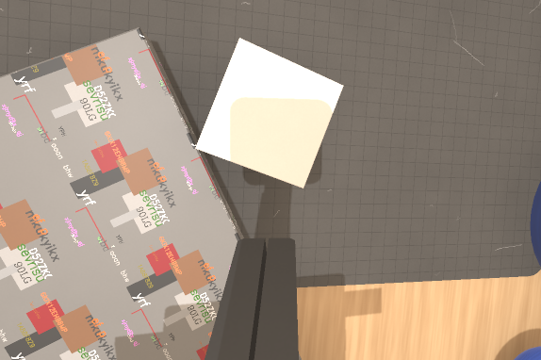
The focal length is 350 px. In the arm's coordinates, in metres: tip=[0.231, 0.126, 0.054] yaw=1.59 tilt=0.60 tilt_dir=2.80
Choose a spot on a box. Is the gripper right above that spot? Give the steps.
Box: at (106, 219)
Spot straight below the gripper: (243, 184)
Offset right in the picture ~ -0.063 m
Offset up in the picture ~ -0.009 m
Picture right, in the arm's axes = (cos(yaw), sin(yaw)) = (cos(1.59), sin(1.59)) = (-0.019, 1.000)
Picture up, in the arm's axes = (-sin(yaw), cos(yaw)) = (-1.000, -0.019)
Move = offset right * picture right + offset up * picture up = -0.063 * (-0.019, 1.000) + (-0.009) * (-1.000, -0.019) = (0.010, -0.063) m
Goal = tip + move = (0.231, 0.126) + (0.010, -0.063) = (0.241, 0.063) m
Length of the move = sqrt(0.010**2 + (-0.063)**2) = 0.064 m
Lined up (within 0.02 m)? 0.064 >= 0.02, so no
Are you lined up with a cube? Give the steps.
Cube: at (270, 114)
Spot straight below the gripper: (243, 184)
Offset right in the picture ~ 0.009 m
Offset up in the picture ~ 0.038 m
Picture right, in the arm's axes = (cos(yaw), sin(yaw)) = (cos(1.59), sin(1.59)) = (-0.019, 1.000)
Picture up, in the arm's axes = (-sin(yaw), cos(yaw)) = (-1.000, -0.019)
Move = offset right * picture right + offset up * picture up = 0.009 * (-0.019, 1.000) + 0.038 * (-1.000, -0.019) = (-0.038, 0.008) m
Goal = tip + move = (0.231, 0.126) + (-0.038, 0.008) = (0.193, 0.134) m
Length of the move = sqrt((-0.038)**2 + 0.008**2) = 0.039 m
Lined up (within 0.02 m)? 0.039 >= 0.02, so no
